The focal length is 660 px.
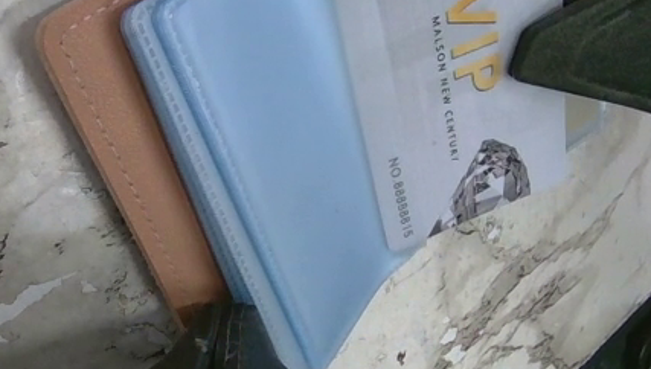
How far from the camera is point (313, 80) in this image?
0.14 m

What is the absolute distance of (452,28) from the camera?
0.16 m

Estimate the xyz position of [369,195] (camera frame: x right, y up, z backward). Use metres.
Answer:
(0.010, -0.003, -0.160)

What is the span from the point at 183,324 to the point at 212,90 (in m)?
0.05

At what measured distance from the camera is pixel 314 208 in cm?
14.6

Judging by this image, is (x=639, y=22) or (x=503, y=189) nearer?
(x=639, y=22)

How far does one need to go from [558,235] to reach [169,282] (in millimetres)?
181

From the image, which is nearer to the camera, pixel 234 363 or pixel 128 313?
pixel 234 363

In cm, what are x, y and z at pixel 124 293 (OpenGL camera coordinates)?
(-4.2, -2.3, -13.2)

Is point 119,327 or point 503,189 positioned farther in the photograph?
point 503,189

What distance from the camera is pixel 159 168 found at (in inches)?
4.84

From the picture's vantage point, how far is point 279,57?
0.429 ft

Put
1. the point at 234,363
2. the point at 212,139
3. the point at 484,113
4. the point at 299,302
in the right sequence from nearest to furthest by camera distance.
the point at 234,363 < the point at 212,139 < the point at 299,302 < the point at 484,113

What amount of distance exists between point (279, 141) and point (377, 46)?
0.110ft

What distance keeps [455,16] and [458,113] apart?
2.3 centimetres

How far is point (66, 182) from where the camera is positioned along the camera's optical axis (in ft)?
0.39

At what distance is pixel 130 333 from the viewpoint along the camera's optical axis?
13.6cm

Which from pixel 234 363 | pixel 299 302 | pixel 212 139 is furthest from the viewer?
pixel 299 302

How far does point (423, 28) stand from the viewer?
6.11 inches

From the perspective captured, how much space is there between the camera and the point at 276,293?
5.60 inches

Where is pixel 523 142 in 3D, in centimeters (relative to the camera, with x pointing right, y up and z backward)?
(5.1, 1.1, -18.0)

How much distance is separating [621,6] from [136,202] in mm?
114
